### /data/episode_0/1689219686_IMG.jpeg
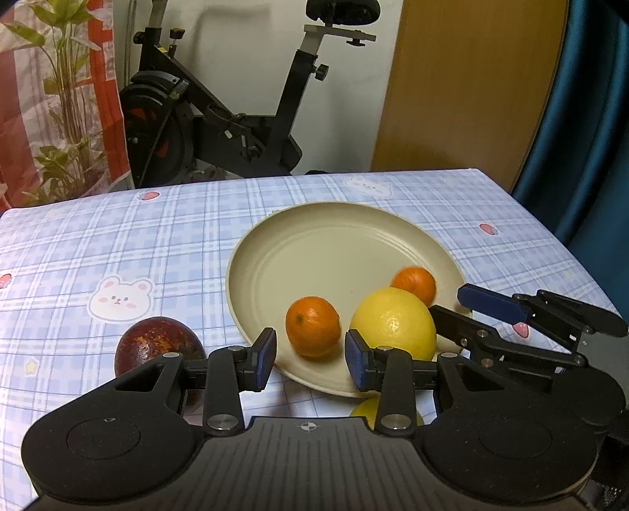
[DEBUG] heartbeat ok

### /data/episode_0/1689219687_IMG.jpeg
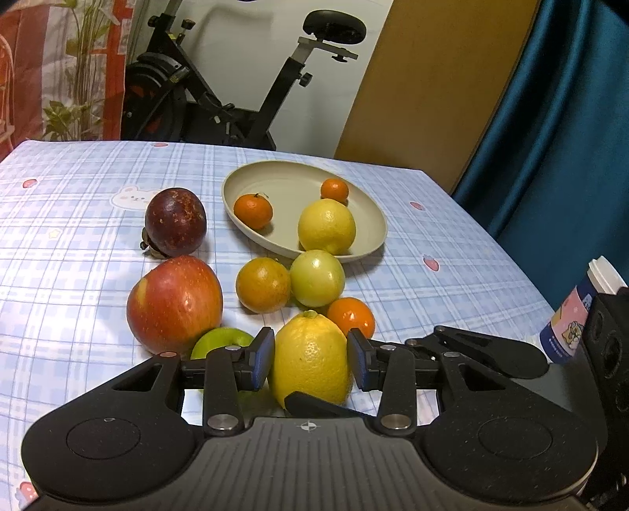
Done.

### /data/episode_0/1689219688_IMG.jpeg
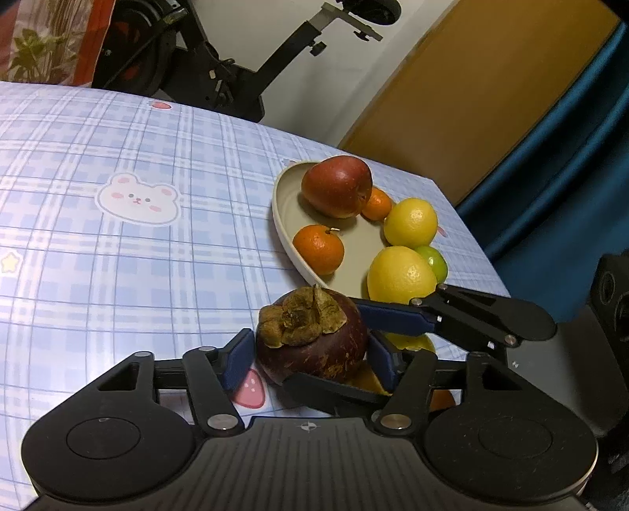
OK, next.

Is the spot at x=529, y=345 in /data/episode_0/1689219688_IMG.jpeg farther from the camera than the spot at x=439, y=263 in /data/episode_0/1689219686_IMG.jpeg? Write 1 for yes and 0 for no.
0

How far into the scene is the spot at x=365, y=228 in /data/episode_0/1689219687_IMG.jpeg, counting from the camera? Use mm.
361

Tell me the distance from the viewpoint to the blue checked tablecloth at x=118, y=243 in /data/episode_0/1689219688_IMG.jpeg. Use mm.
163

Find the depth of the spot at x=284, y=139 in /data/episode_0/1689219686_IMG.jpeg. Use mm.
921

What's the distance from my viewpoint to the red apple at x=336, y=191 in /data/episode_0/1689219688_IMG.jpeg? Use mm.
247

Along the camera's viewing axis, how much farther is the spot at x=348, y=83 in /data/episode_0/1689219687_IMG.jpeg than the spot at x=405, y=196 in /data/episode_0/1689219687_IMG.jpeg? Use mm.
610

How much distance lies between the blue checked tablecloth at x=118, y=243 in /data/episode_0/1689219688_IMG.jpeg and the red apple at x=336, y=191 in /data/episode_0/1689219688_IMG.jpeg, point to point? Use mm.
176

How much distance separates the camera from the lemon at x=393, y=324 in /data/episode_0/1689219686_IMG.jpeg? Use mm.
164

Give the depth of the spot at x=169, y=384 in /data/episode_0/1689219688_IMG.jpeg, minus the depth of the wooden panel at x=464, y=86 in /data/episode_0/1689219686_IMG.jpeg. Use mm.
-325

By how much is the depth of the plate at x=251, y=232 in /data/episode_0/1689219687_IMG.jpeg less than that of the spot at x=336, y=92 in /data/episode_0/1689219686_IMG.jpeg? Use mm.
769

